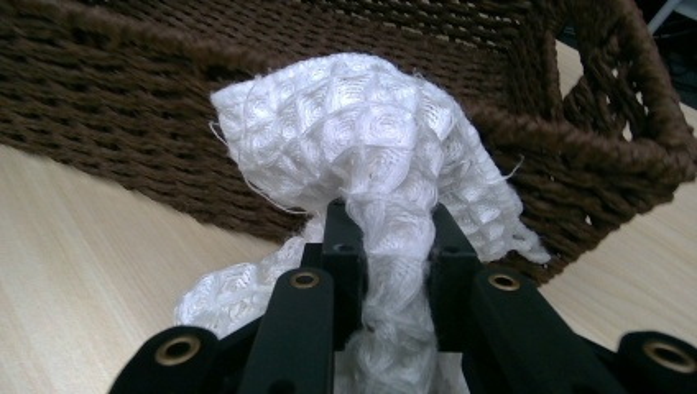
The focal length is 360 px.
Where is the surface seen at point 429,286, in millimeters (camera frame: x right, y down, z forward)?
(18, 20, 78)

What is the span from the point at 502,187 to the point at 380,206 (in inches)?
1.58

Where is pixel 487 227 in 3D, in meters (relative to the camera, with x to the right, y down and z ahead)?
(0.042, 0.009, 0.106)

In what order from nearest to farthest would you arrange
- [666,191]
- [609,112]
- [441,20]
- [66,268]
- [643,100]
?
1. [666,191]
2. [643,100]
3. [609,112]
4. [66,268]
5. [441,20]

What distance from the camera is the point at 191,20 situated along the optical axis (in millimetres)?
329

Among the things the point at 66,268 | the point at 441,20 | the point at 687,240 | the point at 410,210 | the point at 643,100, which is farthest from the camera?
the point at 441,20

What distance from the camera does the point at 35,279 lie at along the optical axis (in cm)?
18.8

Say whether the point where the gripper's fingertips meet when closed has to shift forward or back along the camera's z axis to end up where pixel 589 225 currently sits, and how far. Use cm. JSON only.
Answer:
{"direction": "forward", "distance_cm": 2.0}

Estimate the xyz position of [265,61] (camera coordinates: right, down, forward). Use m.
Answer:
(-0.022, -0.036, 0.094)

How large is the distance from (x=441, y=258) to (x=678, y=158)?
85 mm

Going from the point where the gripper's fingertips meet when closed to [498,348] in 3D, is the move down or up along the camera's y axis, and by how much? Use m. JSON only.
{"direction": "down", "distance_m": 0.017}

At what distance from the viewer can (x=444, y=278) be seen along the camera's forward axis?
0.242ft

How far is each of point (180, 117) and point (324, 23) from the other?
24.2 centimetres

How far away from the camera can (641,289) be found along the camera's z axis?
0.219m

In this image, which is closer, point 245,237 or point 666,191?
point 666,191

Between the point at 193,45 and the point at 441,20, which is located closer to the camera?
the point at 193,45

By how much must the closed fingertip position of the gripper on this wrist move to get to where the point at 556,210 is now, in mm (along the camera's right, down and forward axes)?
(67, -1, 17)

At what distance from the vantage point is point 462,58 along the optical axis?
1.097ft

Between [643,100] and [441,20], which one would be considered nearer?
[643,100]

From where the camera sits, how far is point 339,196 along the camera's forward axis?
0.094 meters

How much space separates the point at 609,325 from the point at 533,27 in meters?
0.224

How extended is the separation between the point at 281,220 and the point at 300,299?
0.413 ft

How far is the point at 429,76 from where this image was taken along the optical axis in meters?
0.313

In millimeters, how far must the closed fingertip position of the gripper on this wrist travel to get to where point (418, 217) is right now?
33

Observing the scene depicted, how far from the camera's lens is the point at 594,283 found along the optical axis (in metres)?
0.219

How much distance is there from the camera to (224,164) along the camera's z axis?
16.5cm

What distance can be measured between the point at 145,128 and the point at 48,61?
0.044m
